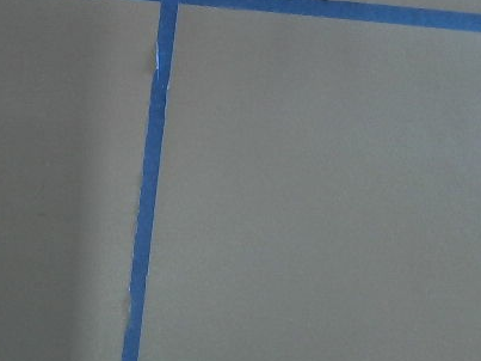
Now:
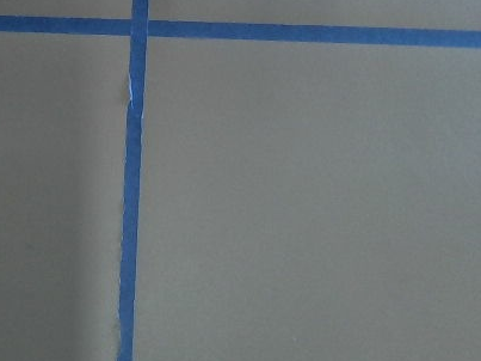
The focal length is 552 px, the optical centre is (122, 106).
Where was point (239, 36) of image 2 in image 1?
[275, 9]
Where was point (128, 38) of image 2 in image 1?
[158, 4]
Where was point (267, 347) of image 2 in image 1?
[280, 331]
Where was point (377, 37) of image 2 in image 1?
[421, 19]
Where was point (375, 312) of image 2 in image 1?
[394, 303]
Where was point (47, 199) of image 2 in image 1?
[63, 166]
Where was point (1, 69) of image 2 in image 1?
[23, 29]
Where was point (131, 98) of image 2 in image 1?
[158, 67]
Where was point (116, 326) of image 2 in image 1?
[126, 301]
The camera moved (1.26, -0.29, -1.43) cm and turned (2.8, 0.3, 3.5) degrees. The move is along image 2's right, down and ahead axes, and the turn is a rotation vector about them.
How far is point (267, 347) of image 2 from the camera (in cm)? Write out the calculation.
In image 1: (280, 331)
Lens distortion: small
Corrected for the turn = (280, 331) rotated by (-2.8, -0.3, -3.5) degrees = (295, 352)
Parallax in x = 295 − 267 = 28 px
Pixels from centre = 295 − 122 = 173 px
Depth = (focal length × move right − pixels from centre × move ahead) / parallax = (552 × 1.26 − 173 × (-1.43)) / 28 = (695.52 − (-247.39)) / 28 = 942.91 / 28 = 33.7 cm
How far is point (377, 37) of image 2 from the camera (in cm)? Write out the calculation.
In image 1: (421, 19)
Lens distortion: small
Corrected for the turn = (421, 19) rotated by (-2.8, -0.3, -3.5) degrees = (410, 29)
Parallax in x = 410 − 377 = 33 px
Pixels from centre = 410 − 122 = 288 px
Depth = (focal length × move right − pixels from centre × move ahead) / parallax = (552 × 1.26 − 288 × (-1.43)) / 33 = (695.52 − (-411.84)) / 33 = 1107.36 / 33 = 33.6 cm
